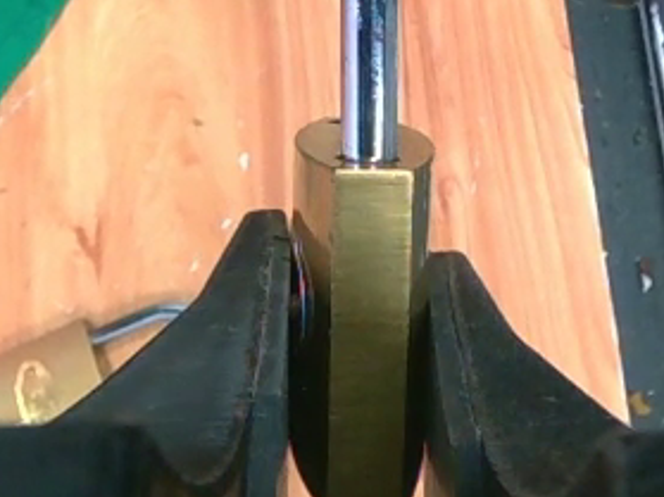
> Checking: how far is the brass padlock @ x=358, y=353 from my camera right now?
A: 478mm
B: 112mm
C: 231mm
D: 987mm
B
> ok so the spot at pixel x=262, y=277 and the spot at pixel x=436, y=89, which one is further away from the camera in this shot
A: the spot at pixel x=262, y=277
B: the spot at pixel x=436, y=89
B
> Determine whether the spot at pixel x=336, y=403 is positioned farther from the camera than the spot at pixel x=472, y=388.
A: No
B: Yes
B
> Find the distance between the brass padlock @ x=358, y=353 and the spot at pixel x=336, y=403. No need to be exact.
6mm
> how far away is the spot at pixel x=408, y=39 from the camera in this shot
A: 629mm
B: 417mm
B
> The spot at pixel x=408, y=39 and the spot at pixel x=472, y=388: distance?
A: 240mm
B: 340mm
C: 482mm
B
